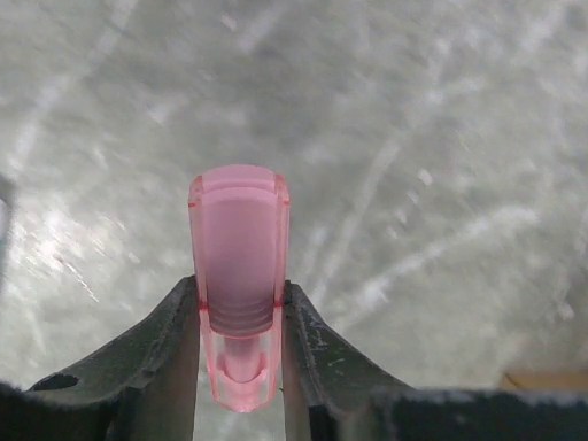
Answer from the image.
Do you know how wide the pink pen located at (237,194) is? Use cm. Tell me briefly. -> 2.2cm, roughly.
Find the distance between the pink pen located at (237,194) and the camera. Use cm. Tell me briefly. -> 12.0cm or so.
